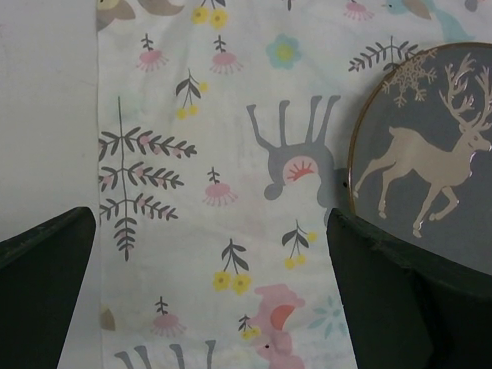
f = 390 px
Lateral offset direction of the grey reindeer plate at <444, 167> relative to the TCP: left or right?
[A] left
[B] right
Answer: [B] right
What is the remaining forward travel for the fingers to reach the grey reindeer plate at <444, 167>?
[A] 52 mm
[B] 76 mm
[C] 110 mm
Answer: [C] 110 mm
